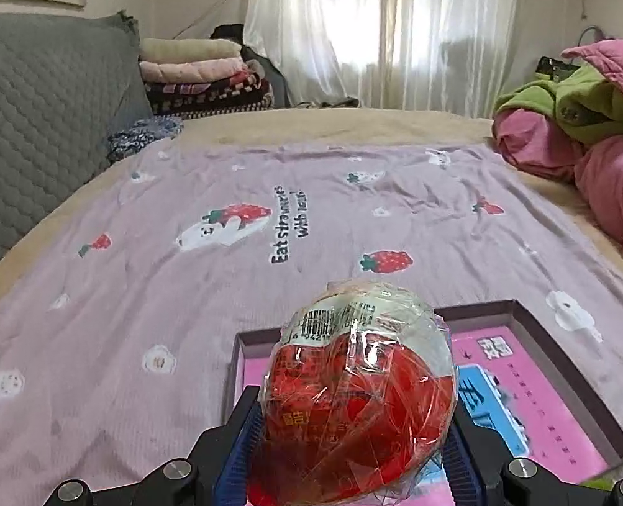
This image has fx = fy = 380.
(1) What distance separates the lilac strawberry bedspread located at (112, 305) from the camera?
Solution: approx. 43.6 cm
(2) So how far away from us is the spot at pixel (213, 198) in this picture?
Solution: approx. 71.1 cm
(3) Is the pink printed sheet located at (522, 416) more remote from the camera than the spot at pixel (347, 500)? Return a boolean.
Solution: true
